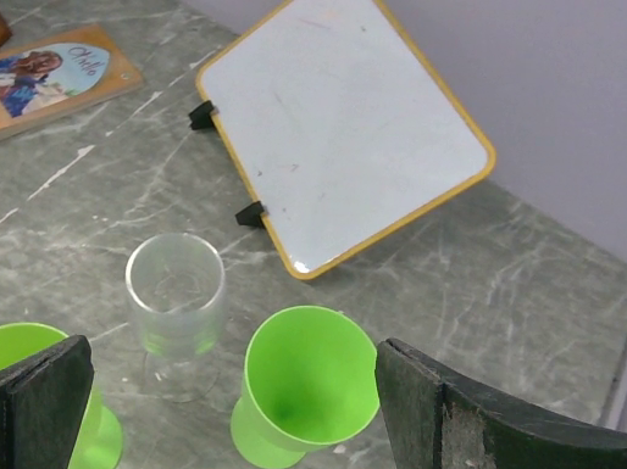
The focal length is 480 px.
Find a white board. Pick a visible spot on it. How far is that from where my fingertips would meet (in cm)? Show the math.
Where the fingertips would meet: at (241, 343), depth ~ 14.9 cm
White board: at (349, 139), depth ~ 47.1 cm
Ahead = object depth - fingertip depth = 47.1 - 14.9 = 32.2 cm
Right of the fingertips ~ 9.9 cm
Down from the fingertips ~ -16.4 cm
Distance = sqrt(ahead**2 + right**2 + down**2) = sqrt(32.2**2 + 9.9**2 + (-16.4)**2) = 37.5 cm
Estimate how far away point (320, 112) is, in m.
0.490
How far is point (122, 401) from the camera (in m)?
0.422
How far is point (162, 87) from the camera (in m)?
0.594
